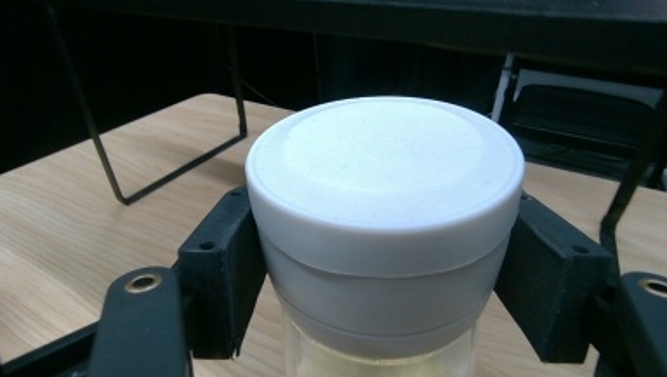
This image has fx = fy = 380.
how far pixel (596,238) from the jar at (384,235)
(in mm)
347 mm
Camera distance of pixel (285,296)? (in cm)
7.8 cm or so.
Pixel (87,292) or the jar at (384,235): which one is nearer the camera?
It's the jar at (384,235).
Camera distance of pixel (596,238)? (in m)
Pixel (596,238) sits about 0.323 m away.
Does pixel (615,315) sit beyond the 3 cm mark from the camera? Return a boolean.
True
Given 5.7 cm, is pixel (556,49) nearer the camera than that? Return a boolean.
False
